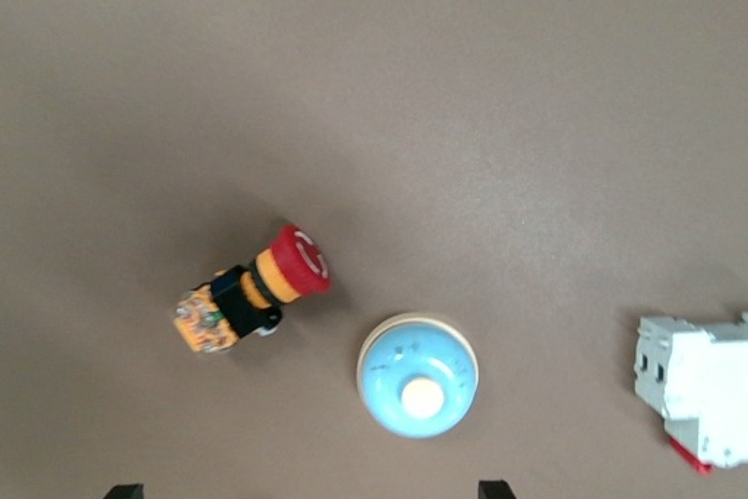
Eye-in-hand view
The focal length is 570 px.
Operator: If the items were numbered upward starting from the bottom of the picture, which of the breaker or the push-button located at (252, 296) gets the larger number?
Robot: The push-button
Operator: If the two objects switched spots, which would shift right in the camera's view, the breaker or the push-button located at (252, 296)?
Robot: The push-button
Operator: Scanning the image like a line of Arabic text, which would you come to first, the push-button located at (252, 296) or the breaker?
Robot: The breaker
